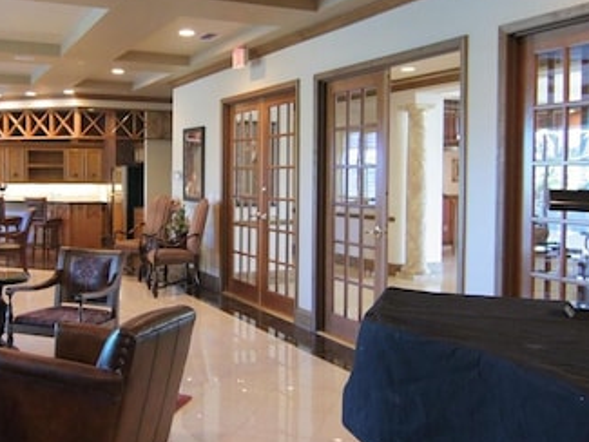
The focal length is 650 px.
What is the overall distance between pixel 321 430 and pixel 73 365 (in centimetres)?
161

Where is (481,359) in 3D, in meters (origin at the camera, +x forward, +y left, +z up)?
(1.79, -0.48, -0.36)

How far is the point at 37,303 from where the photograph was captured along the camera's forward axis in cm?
670

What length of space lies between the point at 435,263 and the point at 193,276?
386 cm

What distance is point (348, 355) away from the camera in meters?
5.24

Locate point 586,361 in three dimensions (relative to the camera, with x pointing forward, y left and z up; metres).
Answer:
(1.80, -0.73, -0.35)

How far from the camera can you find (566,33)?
3.77 meters

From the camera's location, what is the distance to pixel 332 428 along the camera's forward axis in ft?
12.4

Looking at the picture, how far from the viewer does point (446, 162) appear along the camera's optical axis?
11.8 metres

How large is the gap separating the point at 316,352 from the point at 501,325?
328cm

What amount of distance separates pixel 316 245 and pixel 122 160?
6.59 m

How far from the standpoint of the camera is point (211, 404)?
4.07 meters

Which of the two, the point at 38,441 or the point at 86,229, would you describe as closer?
the point at 38,441

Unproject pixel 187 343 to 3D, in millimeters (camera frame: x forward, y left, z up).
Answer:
(3189, 532, -600)

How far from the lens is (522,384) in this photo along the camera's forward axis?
64.9 inches

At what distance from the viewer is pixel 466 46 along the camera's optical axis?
14.1 ft

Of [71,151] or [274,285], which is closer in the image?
[274,285]

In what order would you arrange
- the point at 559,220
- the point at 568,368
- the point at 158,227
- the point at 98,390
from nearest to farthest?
1. the point at 568,368
2. the point at 98,390
3. the point at 559,220
4. the point at 158,227

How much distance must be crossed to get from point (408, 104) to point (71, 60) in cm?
444

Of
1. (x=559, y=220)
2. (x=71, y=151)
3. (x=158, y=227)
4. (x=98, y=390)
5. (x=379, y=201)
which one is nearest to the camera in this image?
(x=98, y=390)

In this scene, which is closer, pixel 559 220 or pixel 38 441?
pixel 38 441

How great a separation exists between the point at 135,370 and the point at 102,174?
935 centimetres

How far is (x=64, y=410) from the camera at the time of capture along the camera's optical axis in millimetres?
2690
